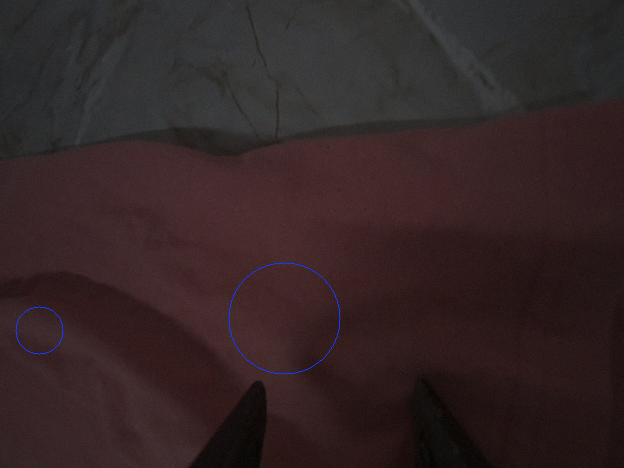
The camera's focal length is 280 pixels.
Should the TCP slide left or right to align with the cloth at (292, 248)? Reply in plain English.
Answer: Left!
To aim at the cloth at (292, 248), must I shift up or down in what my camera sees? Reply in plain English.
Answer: Should be up.
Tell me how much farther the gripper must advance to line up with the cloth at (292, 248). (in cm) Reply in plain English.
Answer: Around 4.6 cm to go.
